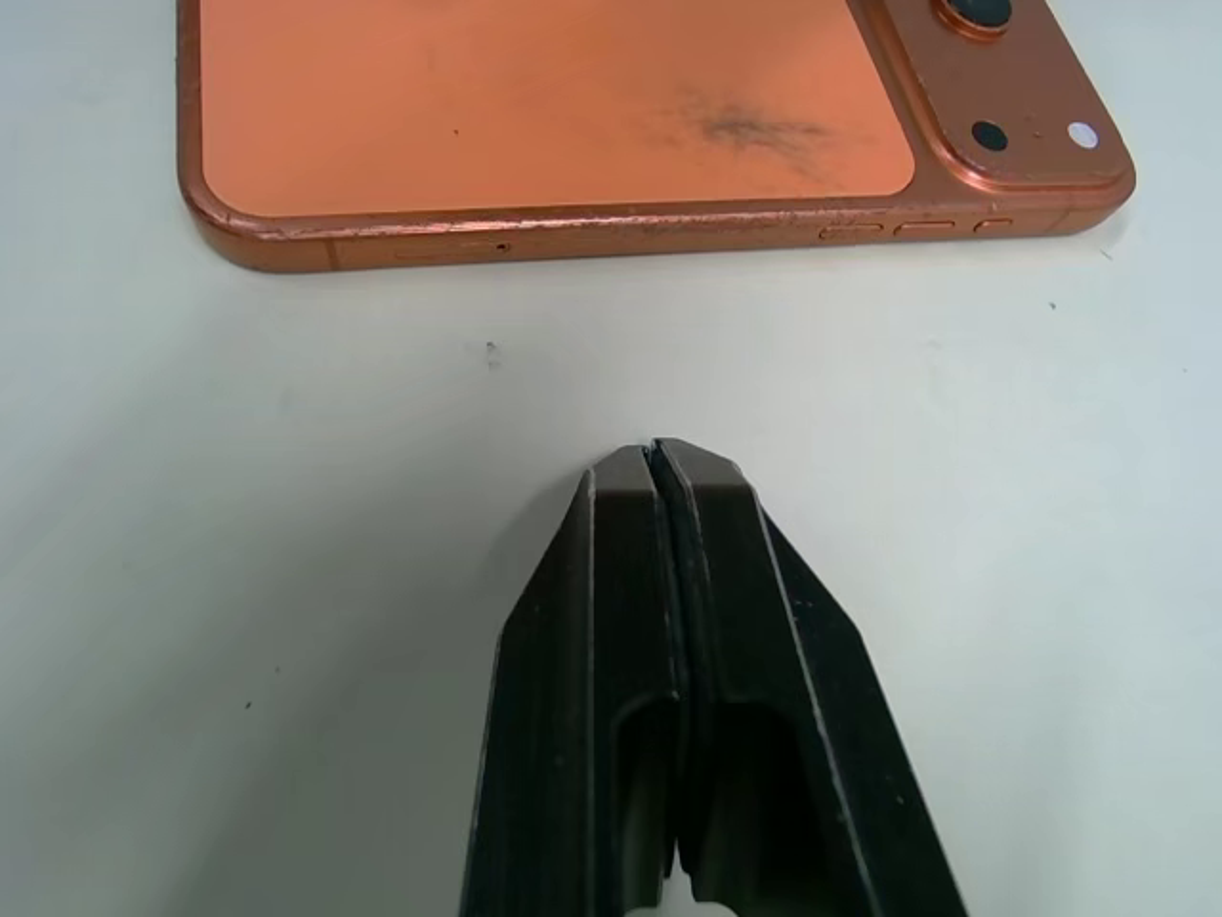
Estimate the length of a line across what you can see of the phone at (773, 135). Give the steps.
Real size ≈ 15.3 cm
Endpoints: (180, 135), (1117, 135)
Size in pixels = 1117 − 180 = 937 px
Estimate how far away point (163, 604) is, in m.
0.089
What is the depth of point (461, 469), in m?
0.100
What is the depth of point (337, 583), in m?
0.093
